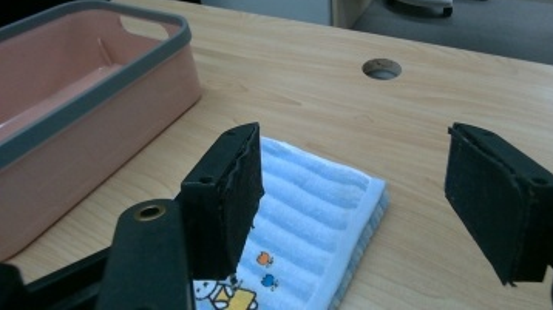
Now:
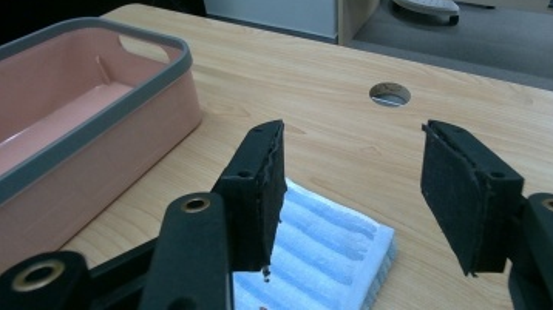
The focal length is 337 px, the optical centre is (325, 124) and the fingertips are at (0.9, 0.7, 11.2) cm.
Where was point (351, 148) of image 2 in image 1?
[345, 117]
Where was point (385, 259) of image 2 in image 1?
[377, 208]
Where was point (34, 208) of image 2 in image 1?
[48, 167]
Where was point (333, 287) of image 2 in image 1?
[328, 233]
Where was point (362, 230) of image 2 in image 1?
[355, 182]
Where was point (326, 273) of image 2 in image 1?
[322, 222]
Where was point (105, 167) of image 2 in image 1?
[112, 133]
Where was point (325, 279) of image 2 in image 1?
[321, 227]
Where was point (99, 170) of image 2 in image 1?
[106, 135]
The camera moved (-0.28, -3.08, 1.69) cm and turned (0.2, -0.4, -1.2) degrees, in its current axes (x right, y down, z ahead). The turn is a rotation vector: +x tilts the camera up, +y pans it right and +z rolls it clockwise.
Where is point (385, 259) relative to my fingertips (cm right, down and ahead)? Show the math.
Same point in image 1: (377, 208)
Lens distortion: small
Corrected for the turn = (377, 208) rotated by (-0.2, 0.4, 1.2) degrees = (378, 210)
Disparity in y = 210 − 259 = -49 px
Pixels from centre = 210 − 124 = 86 px
Depth = (focal length × move down − pixels from centre × move ahead) / disparity = (337 × (-3.08) − 86 × 1.69) / (-49) = (-1037.96 − 145.34) / (-49) = -1183.3 / (-49) = 24.1 cm
Right of the camera = (x − centre x) × depth / focal length = (385 − 325) × 24.1 / 337 = 4.3 cm
Down from the camera = (y − centre y) × depth / focal length = (259 − 124) × 24.1 / 337 = 9.7 cm
Offset = (right, down, depth) − fingertips = (4.3, 9.7, 24.1) − (0.9, 0.7, 11.2) = (3.4, 9.0, 12.9) cm
Is that point where the fingertips would close? no
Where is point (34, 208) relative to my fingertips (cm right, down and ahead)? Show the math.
Same point in image 1: (48, 167)
Lens distortion: small
Corrected for the turn = (48, 167) rotated by (-0.2, 0.4, 1.2) degrees = (51, 162)
Disparity in y = 162 − 208 = -46 px
Pixels from centre = 162 − 124 = 38 px
Depth = (focal length × move down − pixels from centre × move ahead) / disparity = (337 × (-3.08) − 38 × 1.69) / (-46) = (-1037.96 − 64.22) / (-46) = -1102.18 / (-46) = 24.0 cm
Right of the camera ≈ -20.9 cm
Down from the camera ≈ 6.1 cm
Offset = (right, down, depth) − fingertips = (-20.9, 6.1, 24.0) − (0.9, 0.7, 11.2) = (-21.8, 5.4, 12.8) cm
Is that point where the fingertips would close? no
